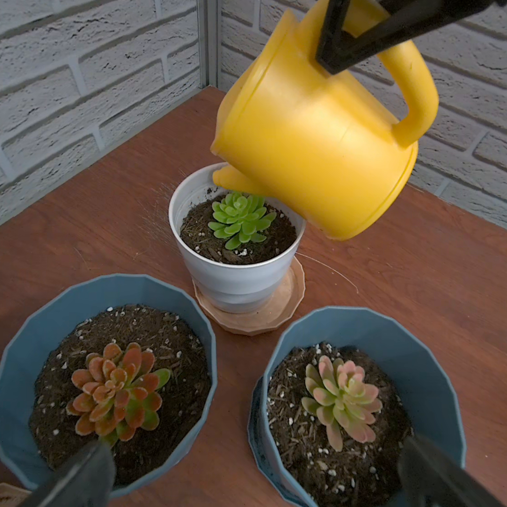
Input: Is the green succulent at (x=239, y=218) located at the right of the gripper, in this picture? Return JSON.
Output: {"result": false}
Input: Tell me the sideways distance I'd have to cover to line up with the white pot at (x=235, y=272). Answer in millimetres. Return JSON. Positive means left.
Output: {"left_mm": 21}
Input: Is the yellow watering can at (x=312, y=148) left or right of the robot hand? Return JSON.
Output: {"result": "right"}
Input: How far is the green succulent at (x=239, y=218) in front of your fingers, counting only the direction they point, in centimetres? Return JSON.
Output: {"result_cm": 23.7}
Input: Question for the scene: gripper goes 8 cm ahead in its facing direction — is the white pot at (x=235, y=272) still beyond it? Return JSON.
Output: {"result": true}
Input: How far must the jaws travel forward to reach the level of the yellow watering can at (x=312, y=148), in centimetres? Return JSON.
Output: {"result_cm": 14.6}
